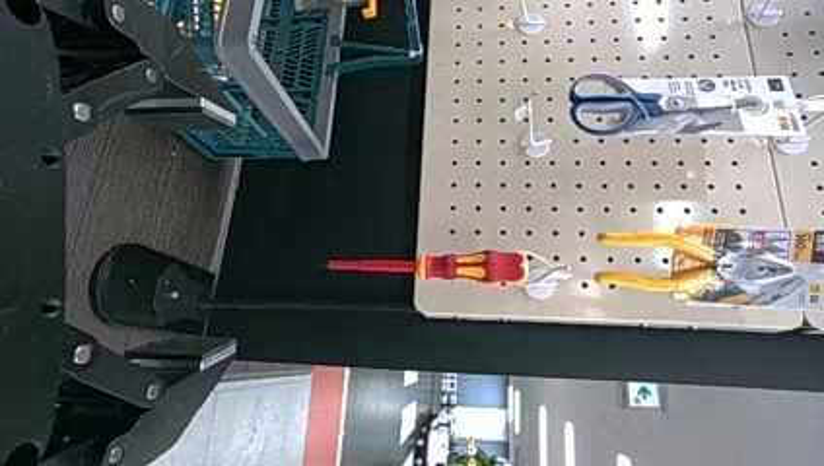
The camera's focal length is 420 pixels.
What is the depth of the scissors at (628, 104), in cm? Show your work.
Real span ≈ 15.3 cm
Endpoints: (572, 104), (733, 104)
Span in the image = 733 − 572 = 161 px
Depth = focal length × real span ÷ span in the image = 420 × 15.3 ÷ 161 = 39.9 cm
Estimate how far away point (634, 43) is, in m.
0.534
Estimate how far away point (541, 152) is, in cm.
50.3
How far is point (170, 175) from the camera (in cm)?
49.6
